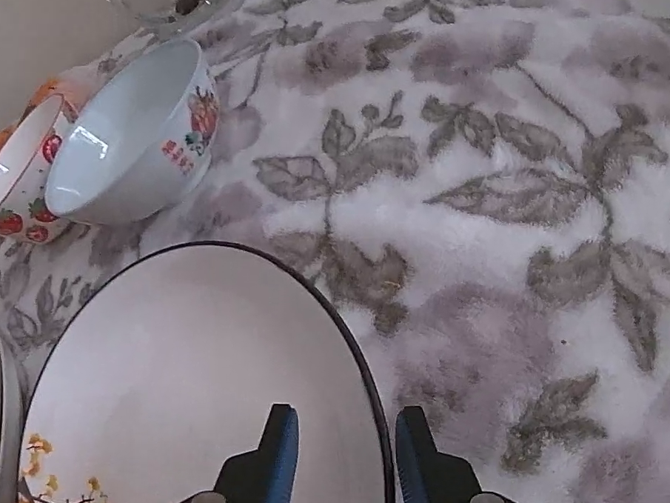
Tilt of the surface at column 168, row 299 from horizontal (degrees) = 39
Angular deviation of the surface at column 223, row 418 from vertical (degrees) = 89
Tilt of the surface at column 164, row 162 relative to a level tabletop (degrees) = 73
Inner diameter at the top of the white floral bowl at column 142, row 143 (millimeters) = 108
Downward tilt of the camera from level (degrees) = 52
